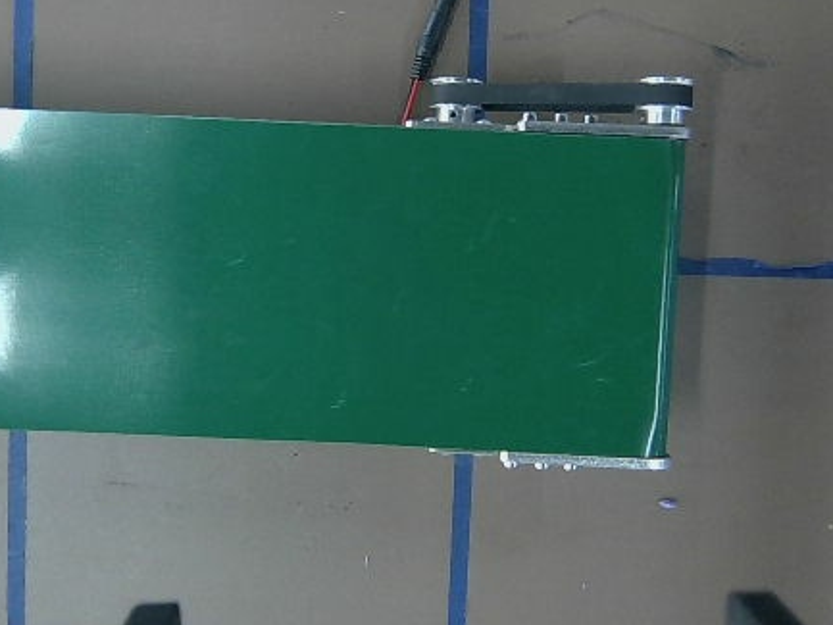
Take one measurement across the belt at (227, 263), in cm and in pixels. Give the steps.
True size ≈ 14.8 cm
Edges: (227, 120), (227, 437)
Size in pixels = 437 − 120 = 317 px
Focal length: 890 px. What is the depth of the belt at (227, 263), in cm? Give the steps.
Distance = focal length × true size / size in pixels = 890 × 14.8 / 317 = 41.6 cm
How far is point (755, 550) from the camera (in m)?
0.49
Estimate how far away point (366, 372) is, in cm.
41.7
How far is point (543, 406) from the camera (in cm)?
41.8
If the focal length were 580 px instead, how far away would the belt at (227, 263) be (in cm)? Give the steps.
Distance = focal length × true size / size in pixels = 580 × 14.8 / 317 = 27.1 cm
